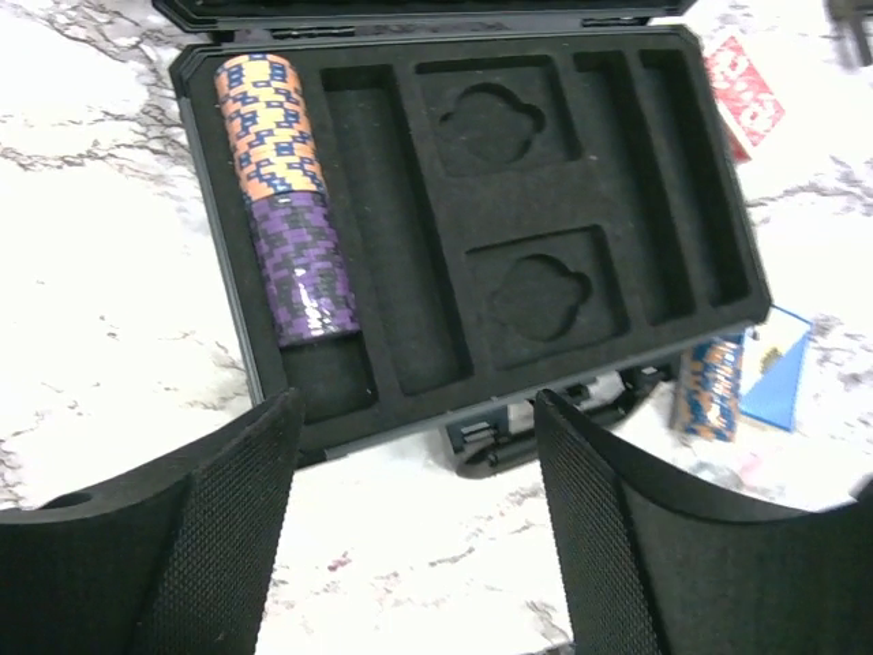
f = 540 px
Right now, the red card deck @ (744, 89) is 42.3 centimetres from the gripper tips.
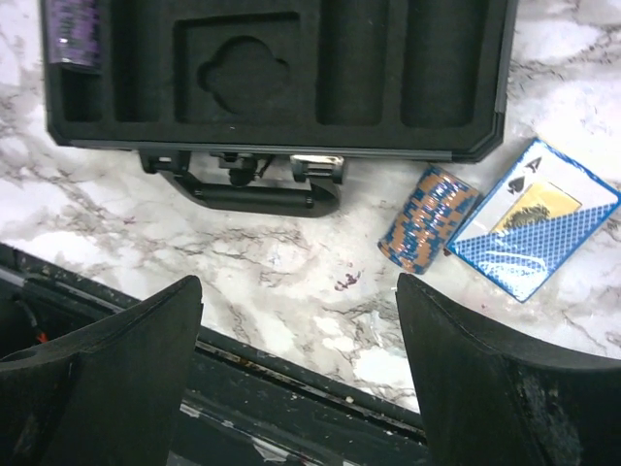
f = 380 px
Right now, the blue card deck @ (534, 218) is 17.9 centimetres from the gripper tips.
